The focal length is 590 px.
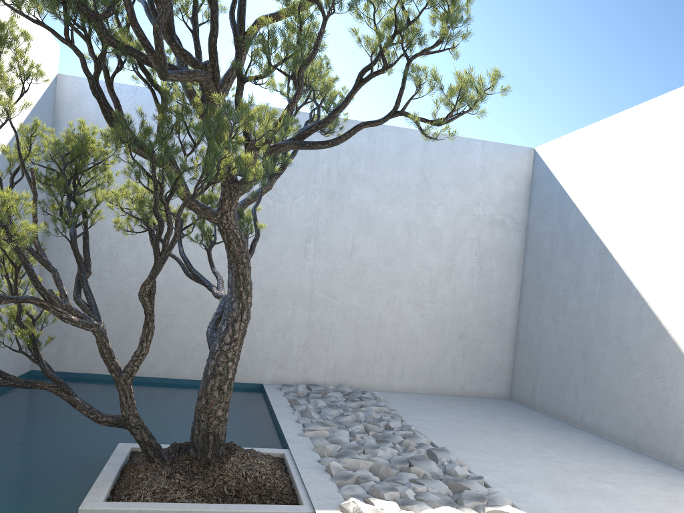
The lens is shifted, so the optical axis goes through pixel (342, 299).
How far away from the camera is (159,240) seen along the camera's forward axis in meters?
2.53

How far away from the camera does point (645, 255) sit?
461 centimetres

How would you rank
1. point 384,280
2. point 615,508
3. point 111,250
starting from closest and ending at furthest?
point 615,508
point 111,250
point 384,280

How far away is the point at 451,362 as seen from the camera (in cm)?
633

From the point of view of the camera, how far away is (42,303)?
2.47m

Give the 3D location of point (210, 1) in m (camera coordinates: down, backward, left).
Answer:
(-1.15, -2.28, 0.51)

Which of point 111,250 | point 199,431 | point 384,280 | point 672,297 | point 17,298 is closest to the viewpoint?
point 17,298

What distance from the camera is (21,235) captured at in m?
2.05

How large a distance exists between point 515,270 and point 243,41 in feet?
14.9

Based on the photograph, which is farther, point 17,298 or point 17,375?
point 17,375

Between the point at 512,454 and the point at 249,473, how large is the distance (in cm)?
198

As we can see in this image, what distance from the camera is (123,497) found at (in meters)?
2.64

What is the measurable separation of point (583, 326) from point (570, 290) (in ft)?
1.33

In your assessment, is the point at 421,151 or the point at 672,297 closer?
the point at 672,297

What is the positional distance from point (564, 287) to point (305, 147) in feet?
13.2

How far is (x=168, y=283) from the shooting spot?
571 cm

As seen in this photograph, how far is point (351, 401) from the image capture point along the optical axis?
526 centimetres

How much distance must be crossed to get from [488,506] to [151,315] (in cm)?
186

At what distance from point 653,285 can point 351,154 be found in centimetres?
307

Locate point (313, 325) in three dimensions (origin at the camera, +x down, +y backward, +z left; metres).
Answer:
(0.27, -6.01, 0.29)

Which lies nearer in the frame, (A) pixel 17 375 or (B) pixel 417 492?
(B) pixel 417 492

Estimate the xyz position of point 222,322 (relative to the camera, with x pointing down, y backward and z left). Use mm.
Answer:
(117, -2935, 592)

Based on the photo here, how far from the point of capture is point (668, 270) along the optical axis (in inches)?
172
